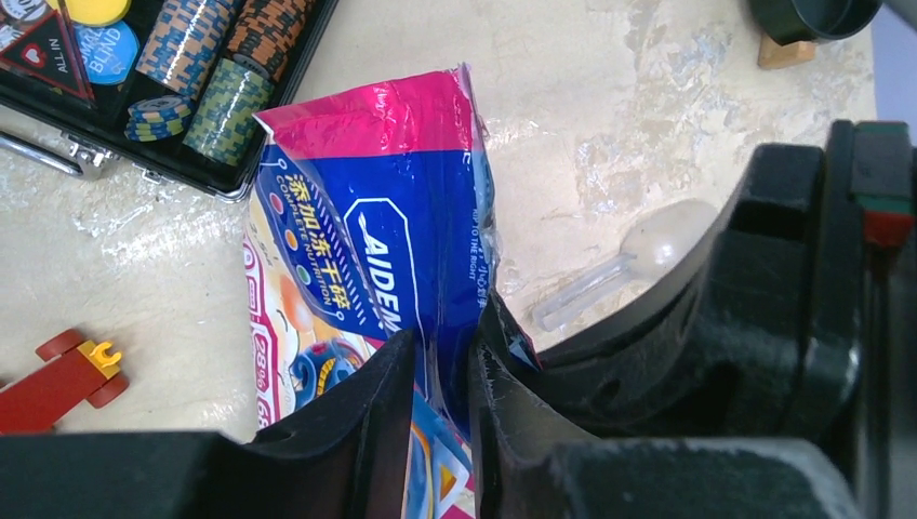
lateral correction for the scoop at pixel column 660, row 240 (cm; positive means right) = 20.9
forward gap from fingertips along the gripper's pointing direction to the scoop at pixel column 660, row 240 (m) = 0.254
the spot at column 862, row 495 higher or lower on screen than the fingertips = lower
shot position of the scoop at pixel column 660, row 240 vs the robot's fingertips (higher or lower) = higher
